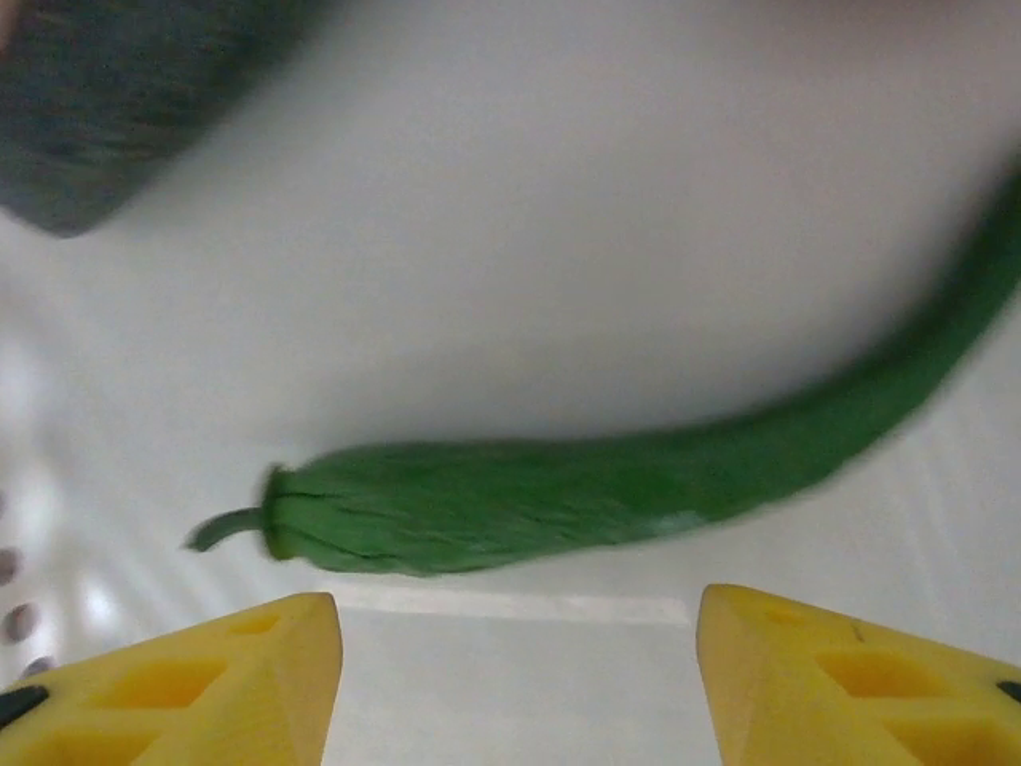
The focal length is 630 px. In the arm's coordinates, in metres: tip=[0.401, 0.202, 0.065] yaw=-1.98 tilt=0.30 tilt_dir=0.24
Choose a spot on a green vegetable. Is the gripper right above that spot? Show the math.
Green vegetable: pixel (527, 501)
Going straight down, the gripper lands at: (542, 544)
Offset right in the image ≈ -0.004 m
Offset up in the image ≈ 0.008 m
Image right, in the arm's axes = (cos(yaw), sin(yaw)) = (cos(-1.98), sin(-1.98)) = (-0.398, -0.917)
Image up, in the arm's axes = (-sin(yaw), cos(yaw)) = (0.917, -0.398)
Move = offset right × image right + offset up × image up = -0.004 × (-0.398, -0.917) + 0.008 × (0.917, -0.398) = (0.009, 0.000) m
Target = tip + move = (0.401, 0.202) + (0.009, 0.000) = (0.410, 0.202) m
Length of the move = √(0.009² + 0.000²) = 0.009 m
Lined up (within 0.02 m)? 0.009 < 0.02, so yes
